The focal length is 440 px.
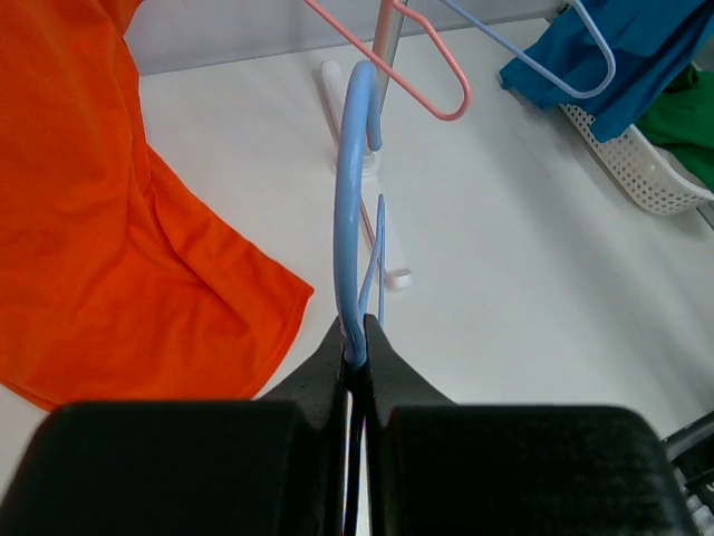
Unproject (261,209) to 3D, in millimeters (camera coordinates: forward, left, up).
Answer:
(555, 126, 79)

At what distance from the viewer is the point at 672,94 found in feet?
1.992

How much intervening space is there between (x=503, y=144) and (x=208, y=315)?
1.634ft

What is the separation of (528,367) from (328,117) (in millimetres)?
436

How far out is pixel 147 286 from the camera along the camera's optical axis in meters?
0.478

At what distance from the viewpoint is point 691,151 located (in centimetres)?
58.8

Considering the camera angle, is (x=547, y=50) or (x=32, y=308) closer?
(x=32, y=308)

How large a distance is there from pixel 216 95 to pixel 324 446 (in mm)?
672

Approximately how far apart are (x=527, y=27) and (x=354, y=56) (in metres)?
0.362

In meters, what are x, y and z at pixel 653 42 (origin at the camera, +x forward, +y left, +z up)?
(0.594, -0.402, 0.314)

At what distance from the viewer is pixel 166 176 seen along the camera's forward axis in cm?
49.7

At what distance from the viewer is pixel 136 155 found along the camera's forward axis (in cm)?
45.7

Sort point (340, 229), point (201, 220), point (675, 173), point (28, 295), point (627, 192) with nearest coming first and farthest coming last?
point (340, 229)
point (28, 295)
point (201, 220)
point (675, 173)
point (627, 192)

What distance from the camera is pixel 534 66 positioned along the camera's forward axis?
68.2 cm

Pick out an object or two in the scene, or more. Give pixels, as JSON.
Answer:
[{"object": "blue hanger", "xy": [346, 201]}]

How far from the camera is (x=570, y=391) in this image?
1.687 ft

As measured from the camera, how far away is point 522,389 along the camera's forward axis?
19.94 inches

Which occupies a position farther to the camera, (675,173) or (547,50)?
(547,50)
